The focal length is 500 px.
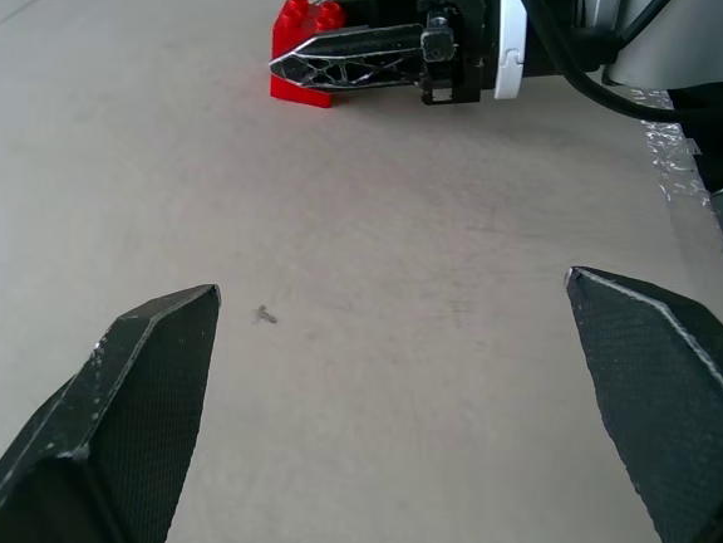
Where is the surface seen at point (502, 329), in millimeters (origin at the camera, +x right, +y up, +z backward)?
(53, -22, -186)

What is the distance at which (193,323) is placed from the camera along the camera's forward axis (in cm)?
8.7

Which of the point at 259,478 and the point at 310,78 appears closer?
the point at 259,478

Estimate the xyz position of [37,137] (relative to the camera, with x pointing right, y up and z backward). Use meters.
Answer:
(-0.163, 0.067, -0.241)

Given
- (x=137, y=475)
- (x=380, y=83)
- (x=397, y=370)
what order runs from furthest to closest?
(x=380, y=83) > (x=397, y=370) > (x=137, y=475)

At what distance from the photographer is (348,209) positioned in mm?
223

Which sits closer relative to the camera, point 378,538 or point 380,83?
point 378,538

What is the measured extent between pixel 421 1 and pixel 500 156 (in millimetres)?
85

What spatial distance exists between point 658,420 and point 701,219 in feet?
0.612

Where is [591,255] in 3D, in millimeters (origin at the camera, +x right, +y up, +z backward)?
(96, 7, -208)

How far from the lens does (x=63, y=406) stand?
6.1 cm

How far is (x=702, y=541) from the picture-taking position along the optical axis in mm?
65

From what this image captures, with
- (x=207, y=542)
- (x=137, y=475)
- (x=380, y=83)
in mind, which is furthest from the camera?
(x=380, y=83)

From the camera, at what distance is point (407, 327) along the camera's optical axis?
7.28 inches

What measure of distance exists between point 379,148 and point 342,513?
0.559 feet

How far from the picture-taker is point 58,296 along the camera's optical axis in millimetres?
183

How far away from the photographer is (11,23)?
1.038 ft

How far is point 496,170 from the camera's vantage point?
0.796ft

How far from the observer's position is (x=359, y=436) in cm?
15.6

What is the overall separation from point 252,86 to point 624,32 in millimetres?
184

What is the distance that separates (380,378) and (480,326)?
0.146 feet

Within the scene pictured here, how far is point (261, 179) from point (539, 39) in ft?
0.432
